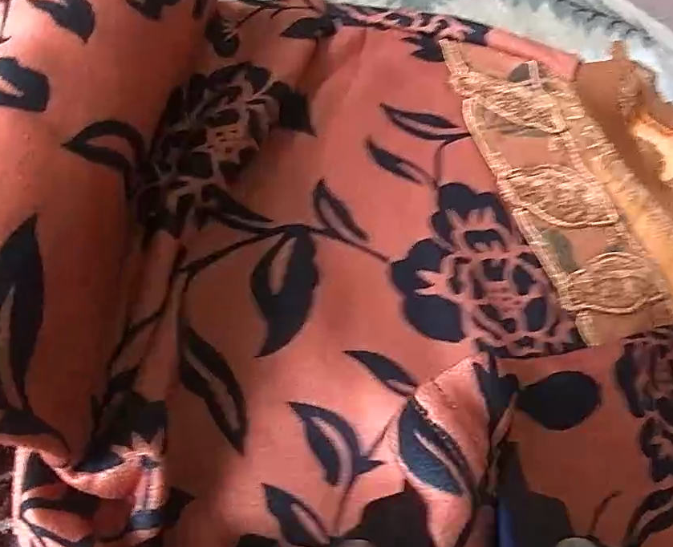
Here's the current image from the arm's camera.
What is the depth value of the spot at pixel (x=375, y=282) (cm)? Format: JSON

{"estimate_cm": 15}

From the spot at pixel (x=581, y=82), how far is the spot at pixel (x=157, y=318) (cm)? Format: JSON

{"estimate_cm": 21}

Verify: the spot at pixel (x=350, y=250) has smaller depth from the camera than the spot at pixel (x=157, y=318). Format: JSON

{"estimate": false}

How far away does the spot at pixel (x=581, y=82) sit from the point where this was shot (cm)? Format: JSON

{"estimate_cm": 21}

From the spot at pixel (x=410, y=374), how far is the spot at pixel (x=375, y=282) (cm)? Format: JSON

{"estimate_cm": 3}

